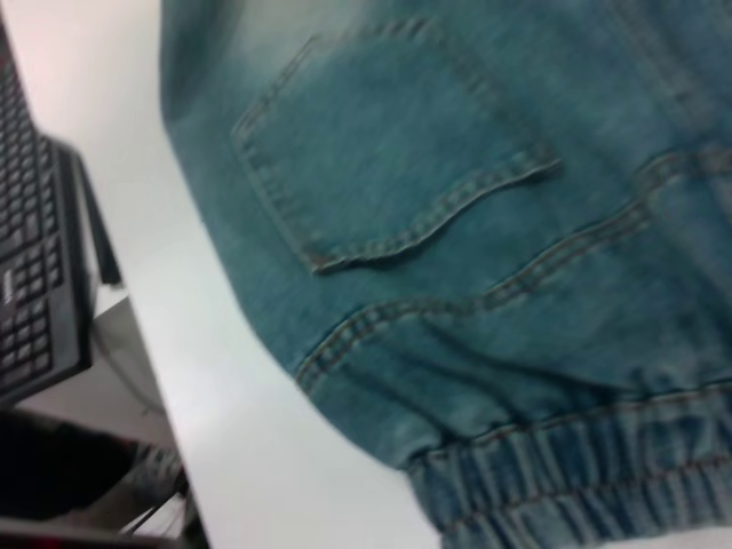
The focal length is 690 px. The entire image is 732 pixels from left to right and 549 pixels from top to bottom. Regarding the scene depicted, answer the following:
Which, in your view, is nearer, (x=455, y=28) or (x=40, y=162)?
(x=455, y=28)

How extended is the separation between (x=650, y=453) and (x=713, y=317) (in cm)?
5.0

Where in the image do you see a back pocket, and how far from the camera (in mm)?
[388, 150], 310 mm

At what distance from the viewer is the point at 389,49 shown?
0.340 metres

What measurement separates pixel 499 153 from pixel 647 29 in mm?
78

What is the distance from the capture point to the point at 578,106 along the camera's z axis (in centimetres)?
28.4

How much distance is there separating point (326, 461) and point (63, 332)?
445 millimetres

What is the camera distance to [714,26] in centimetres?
27.5

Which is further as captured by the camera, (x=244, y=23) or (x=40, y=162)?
(x=40, y=162)

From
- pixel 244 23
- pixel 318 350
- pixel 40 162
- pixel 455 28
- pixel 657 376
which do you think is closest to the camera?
pixel 657 376

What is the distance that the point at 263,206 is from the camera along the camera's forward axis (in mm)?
324

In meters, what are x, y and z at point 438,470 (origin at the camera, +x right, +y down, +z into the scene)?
(0.023, 0.068, 0.244)

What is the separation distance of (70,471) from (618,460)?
1.038m

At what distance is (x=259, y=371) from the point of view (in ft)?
0.977

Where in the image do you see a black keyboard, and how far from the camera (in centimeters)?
[36, 297], 65.7 centimeters

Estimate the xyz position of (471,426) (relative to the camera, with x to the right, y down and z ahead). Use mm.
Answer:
(35, 53, 244)

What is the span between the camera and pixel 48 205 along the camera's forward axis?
0.692 m

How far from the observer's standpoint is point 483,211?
28.0cm

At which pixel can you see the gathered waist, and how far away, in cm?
[582, 480], 22.7 cm

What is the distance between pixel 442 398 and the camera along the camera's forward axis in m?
0.249
